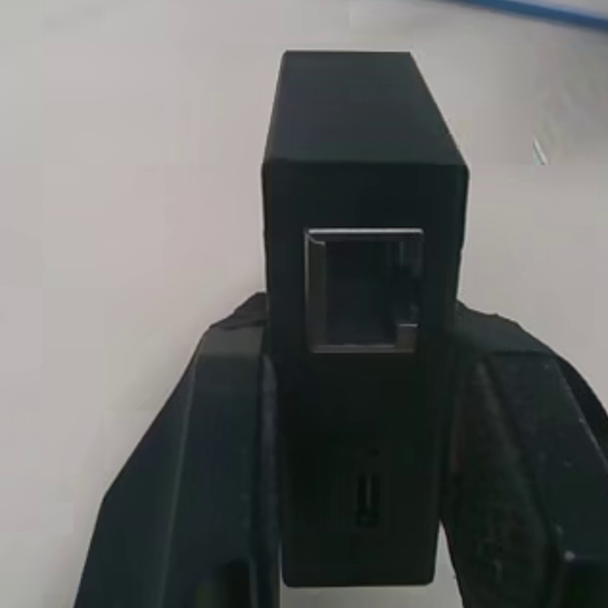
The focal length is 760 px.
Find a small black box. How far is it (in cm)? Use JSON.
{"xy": [361, 169], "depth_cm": 7.3}
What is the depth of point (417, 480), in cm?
8.5
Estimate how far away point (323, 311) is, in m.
0.079
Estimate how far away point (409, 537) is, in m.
0.088
